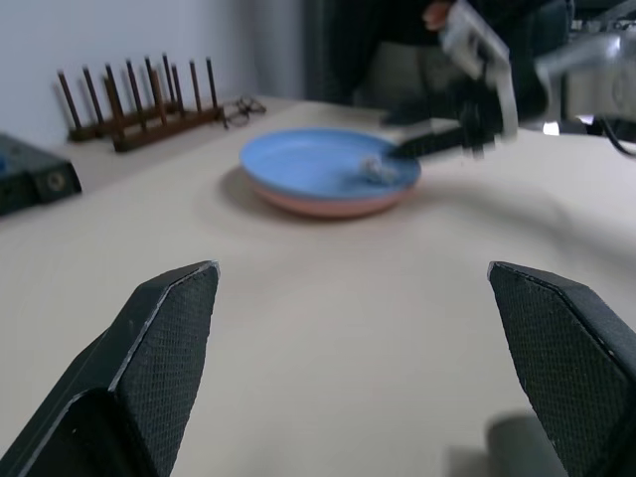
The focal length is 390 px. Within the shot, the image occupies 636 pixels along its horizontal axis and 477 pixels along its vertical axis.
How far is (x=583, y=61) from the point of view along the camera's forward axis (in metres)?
0.311

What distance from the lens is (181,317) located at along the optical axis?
7.8cm

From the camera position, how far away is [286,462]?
16.2 cm

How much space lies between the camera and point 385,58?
788 mm

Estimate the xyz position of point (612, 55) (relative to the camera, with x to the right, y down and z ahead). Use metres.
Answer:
(0.226, -0.144, 0.300)

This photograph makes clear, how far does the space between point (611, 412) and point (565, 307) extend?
18mm

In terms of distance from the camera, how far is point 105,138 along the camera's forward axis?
0.568m

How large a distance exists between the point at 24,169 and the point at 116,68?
30.0 cm

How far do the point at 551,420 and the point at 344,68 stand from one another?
81.8 centimetres

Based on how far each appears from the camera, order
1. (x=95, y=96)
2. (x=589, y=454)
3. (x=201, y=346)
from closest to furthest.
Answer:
(x=589, y=454), (x=201, y=346), (x=95, y=96)

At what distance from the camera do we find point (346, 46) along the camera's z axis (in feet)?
2.565

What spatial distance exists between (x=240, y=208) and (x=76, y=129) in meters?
0.356

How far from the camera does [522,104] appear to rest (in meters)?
0.328

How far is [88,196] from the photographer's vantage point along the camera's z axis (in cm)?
41.4

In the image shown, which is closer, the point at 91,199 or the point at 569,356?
the point at 569,356

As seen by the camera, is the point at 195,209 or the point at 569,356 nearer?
the point at 569,356

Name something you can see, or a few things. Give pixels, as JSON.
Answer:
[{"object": "salmon pink plate", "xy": [333, 208]}]

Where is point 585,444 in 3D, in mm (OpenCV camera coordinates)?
(45, 34, 65)
